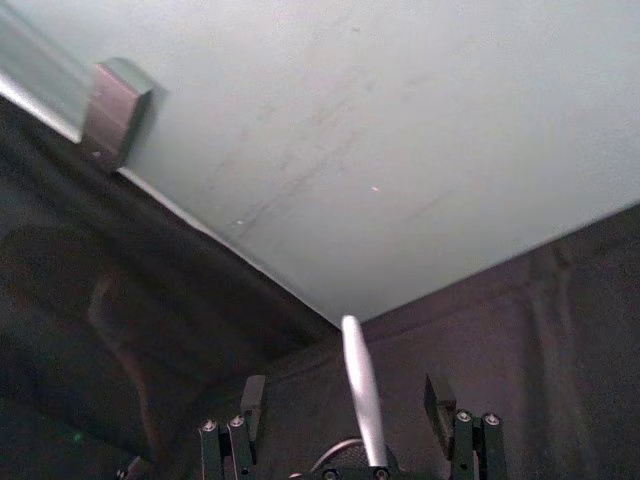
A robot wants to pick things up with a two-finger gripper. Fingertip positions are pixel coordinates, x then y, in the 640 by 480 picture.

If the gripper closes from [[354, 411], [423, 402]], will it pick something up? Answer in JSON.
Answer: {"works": true}

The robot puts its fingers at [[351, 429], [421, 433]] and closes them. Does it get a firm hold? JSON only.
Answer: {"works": true}

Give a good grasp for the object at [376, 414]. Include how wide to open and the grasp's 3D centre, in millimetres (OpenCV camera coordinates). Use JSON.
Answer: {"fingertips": [[350, 411], [429, 399]], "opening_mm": 52, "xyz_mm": [31, 77, 182]}

